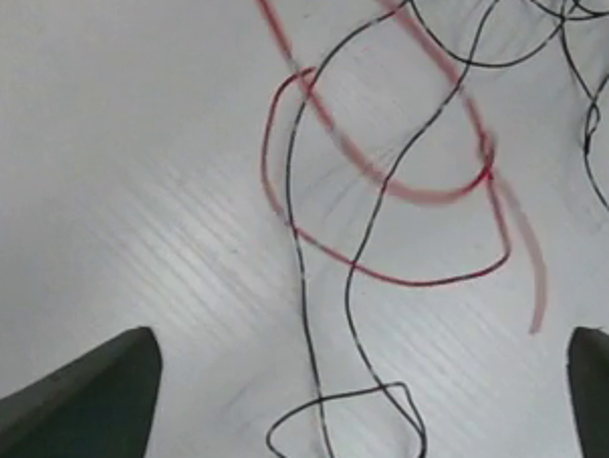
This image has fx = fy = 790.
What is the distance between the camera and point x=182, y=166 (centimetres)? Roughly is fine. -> 31 cm
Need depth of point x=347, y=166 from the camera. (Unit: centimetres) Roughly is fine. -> 32 cm
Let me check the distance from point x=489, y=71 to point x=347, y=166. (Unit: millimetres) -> 80 mm
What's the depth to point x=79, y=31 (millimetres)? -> 303 mm
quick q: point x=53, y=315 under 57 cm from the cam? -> Yes
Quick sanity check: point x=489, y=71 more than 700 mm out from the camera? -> No
